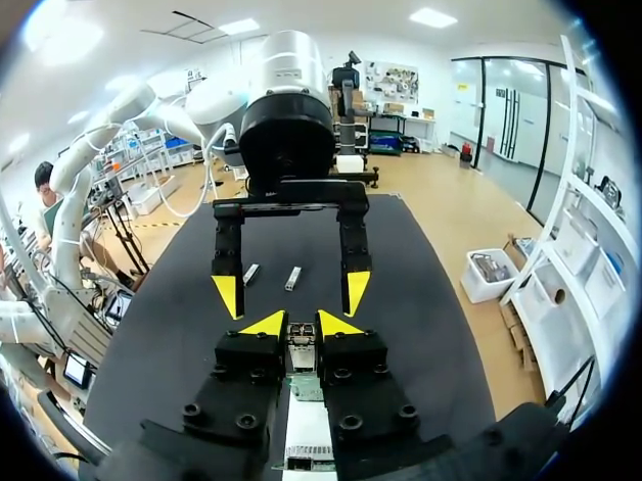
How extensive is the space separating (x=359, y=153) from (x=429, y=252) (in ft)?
8.886

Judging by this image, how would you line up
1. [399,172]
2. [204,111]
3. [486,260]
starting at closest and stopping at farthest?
[204,111], [486,260], [399,172]

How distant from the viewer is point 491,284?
999 millimetres

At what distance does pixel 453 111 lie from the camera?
119.07 inches

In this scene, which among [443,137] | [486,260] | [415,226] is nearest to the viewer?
[415,226]

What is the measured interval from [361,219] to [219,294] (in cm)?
31.7

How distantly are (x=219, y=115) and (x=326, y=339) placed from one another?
0.293 meters

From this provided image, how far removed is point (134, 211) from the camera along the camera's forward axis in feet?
7.014

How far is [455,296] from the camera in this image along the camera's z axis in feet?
1.124

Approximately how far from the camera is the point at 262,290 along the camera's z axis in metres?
0.380

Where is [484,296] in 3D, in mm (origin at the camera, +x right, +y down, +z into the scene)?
(1064, 370, 1072)

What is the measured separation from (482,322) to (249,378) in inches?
57.66

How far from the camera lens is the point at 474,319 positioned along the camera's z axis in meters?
1.020

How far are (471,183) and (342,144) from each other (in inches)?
79.38

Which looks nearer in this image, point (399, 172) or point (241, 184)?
point (241, 184)

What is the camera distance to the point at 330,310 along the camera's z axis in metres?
0.346

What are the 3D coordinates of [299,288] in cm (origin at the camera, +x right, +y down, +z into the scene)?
(-3.9, 8.8, 38.5)

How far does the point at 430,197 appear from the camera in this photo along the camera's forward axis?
2159 mm

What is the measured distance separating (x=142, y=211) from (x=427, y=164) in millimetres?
4293

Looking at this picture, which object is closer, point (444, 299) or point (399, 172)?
point (444, 299)

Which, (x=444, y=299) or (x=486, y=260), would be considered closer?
(x=444, y=299)

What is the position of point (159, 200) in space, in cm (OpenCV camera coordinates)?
(-226.1, -55.3, 238.7)

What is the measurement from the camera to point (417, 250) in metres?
0.450
